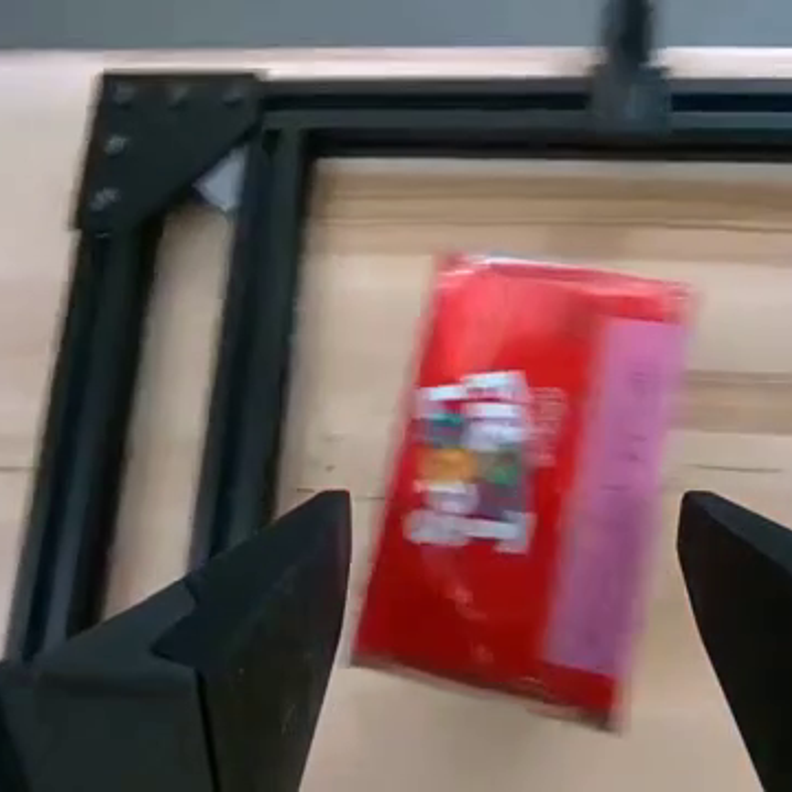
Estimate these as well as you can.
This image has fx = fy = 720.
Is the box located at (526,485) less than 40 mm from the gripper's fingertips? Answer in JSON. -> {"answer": true}
